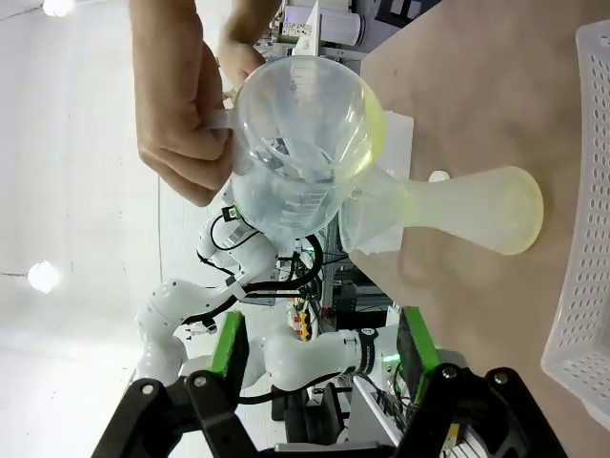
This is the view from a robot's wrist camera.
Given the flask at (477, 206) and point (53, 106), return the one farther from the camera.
Point (53, 106), it's more distant.

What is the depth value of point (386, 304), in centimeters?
It's 225.7 cm away.

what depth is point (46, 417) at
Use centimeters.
Depth: 223.8 cm.

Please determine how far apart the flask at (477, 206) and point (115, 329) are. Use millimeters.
Around 4266 mm.

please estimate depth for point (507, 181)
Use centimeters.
Somewhere near 33.2 cm.

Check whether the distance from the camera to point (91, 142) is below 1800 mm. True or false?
false

